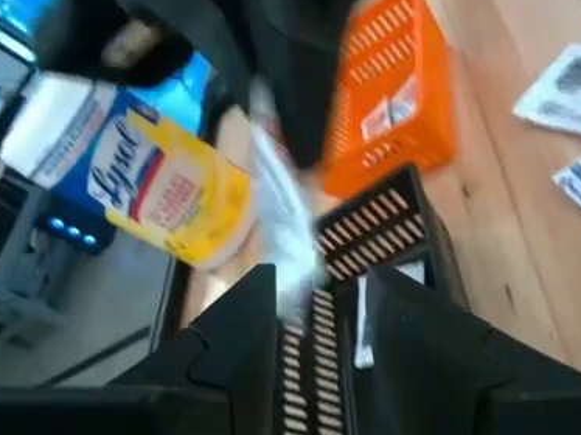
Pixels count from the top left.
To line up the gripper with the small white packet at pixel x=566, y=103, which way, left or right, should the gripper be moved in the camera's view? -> right
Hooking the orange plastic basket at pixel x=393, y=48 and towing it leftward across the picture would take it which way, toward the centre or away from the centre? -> toward the centre
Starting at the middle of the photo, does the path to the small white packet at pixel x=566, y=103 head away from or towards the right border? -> towards
